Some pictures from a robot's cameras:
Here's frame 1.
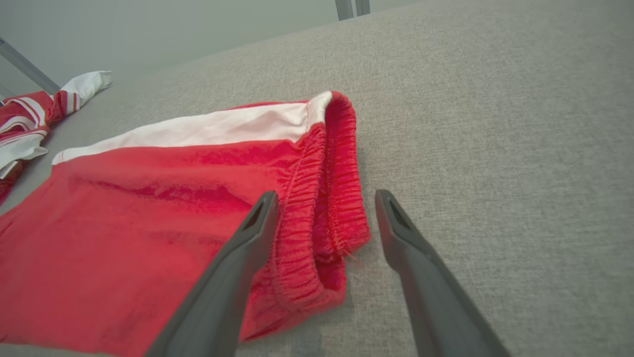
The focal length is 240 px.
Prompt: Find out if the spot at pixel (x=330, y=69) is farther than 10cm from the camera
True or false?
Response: True.

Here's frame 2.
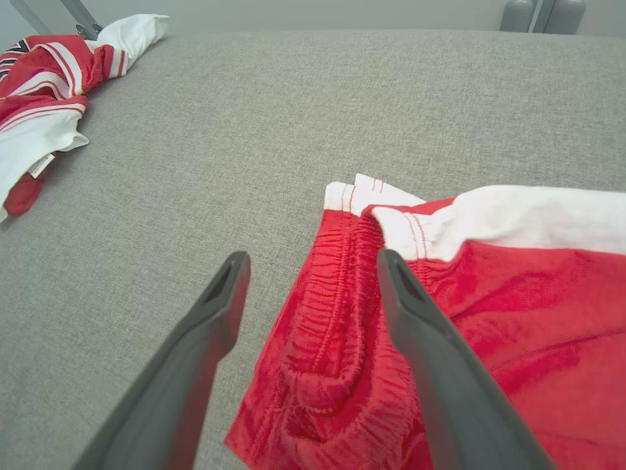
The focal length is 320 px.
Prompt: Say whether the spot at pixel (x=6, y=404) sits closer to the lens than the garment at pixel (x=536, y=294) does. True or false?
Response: False.

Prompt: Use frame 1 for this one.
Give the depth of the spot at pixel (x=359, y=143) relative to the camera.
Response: Around 16.7cm.

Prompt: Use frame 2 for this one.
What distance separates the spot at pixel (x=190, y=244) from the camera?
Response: Around 21.9cm.

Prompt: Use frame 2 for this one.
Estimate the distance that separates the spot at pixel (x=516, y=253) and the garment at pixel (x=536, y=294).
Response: Around 1.7cm.

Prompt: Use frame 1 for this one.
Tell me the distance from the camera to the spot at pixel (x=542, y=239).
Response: Around 11.0cm.

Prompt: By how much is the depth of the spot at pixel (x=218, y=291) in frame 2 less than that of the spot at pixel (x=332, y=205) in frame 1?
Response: 3.8cm.

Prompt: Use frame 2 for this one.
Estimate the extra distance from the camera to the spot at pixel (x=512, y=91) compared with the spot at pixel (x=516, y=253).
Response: Around 9.3cm.

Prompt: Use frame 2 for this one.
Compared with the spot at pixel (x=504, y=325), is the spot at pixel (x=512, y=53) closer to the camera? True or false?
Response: False.

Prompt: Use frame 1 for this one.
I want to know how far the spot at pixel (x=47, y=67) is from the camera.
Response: Around 72.8cm.

